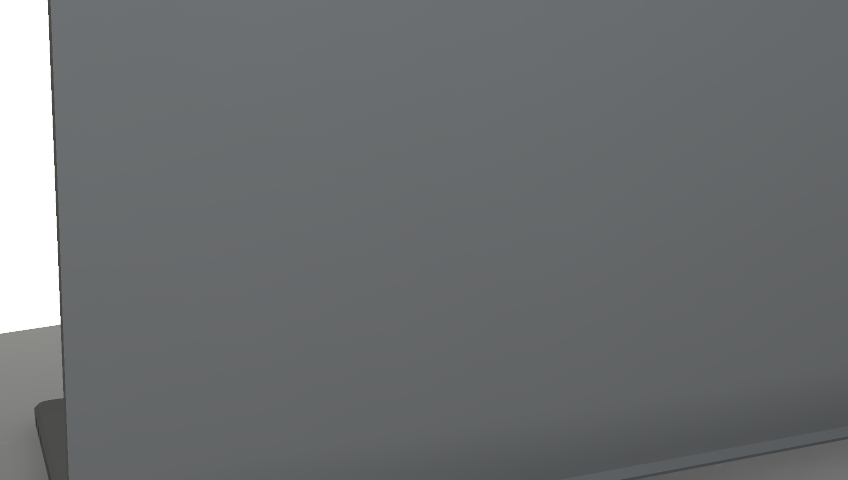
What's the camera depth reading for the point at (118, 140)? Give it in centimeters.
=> 28.3 centimetres
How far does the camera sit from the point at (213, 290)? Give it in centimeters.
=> 32.2 centimetres
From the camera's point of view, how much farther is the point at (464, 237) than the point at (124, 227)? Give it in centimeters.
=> 4.6 centimetres
